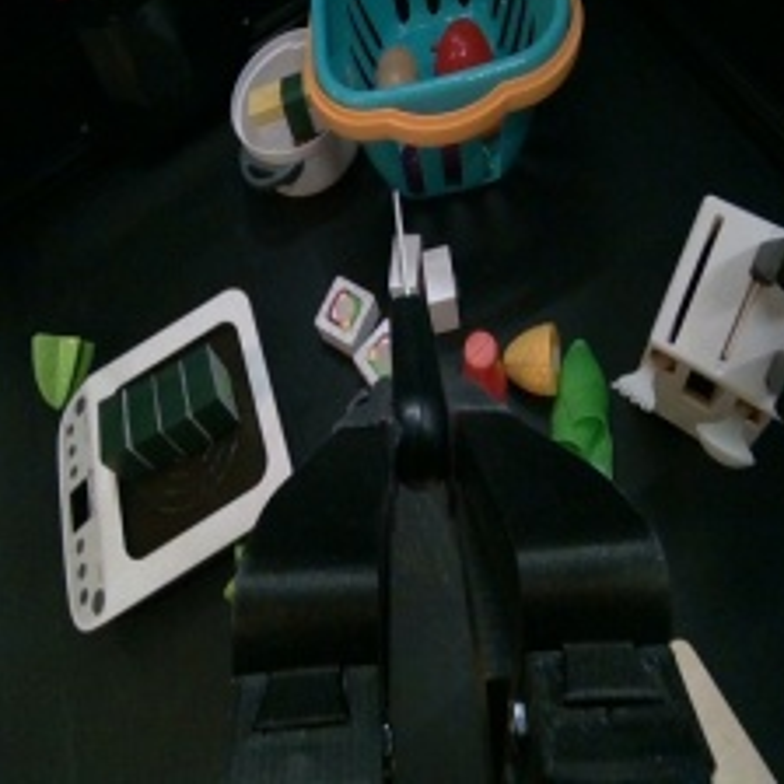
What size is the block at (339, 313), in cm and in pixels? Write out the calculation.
Real span ~ 4.0 cm
Endpoints: (322, 304), (369, 328)
Span in pixels = sqrt((369 - 322)**2 + (328 - 304)**2) = 53 px
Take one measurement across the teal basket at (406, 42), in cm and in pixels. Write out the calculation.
Real span ~ 17.3 cm
Endpoints: (313, 42), (575, 42)
Span in pixels = 575 - 313 = 262 px
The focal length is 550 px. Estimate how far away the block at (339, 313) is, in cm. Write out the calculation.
Distance = focal length * real span / span in pixels = 550 * 4.0 / 53 = 41.5 cm
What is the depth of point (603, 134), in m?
0.464
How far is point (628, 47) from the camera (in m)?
0.497
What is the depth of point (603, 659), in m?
0.072
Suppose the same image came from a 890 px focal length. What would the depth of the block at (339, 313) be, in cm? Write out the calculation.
Distance = focal length * real span / span in pixels = 890 * 4.0 / 53 = 67.2 cm
